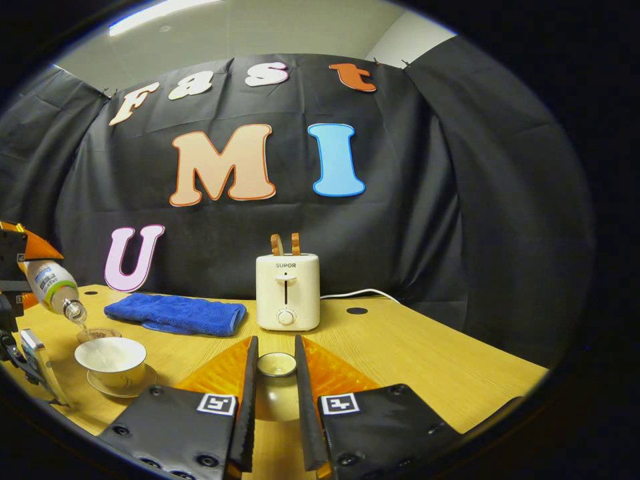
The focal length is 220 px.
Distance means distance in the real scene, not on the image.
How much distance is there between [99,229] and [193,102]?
0.812 metres

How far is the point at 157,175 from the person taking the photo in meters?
0.634

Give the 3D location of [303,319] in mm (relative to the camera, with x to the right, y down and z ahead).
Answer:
(-30, 187, 417)

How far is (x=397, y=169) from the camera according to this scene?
0.707m

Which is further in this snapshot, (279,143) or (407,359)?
(279,143)

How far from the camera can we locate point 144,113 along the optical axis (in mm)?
609

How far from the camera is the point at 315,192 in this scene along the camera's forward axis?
70.1cm

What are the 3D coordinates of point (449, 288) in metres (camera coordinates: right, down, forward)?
(0.512, 0.201, 0.702)

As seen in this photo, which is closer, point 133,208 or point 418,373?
point 418,373

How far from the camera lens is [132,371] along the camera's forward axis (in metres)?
0.109

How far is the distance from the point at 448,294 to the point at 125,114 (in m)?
1.838

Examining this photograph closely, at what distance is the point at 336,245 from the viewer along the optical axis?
0.701 m

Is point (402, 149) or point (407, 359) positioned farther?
point (402, 149)

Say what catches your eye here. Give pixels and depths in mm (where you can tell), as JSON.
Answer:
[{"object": "lid", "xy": [276, 366], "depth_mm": 110}, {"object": "cup", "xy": [111, 356]}]

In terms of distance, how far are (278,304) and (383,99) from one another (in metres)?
0.980

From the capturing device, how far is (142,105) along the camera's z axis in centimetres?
60.6

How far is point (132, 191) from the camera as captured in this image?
627 mm

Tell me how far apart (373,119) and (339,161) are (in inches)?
11.16
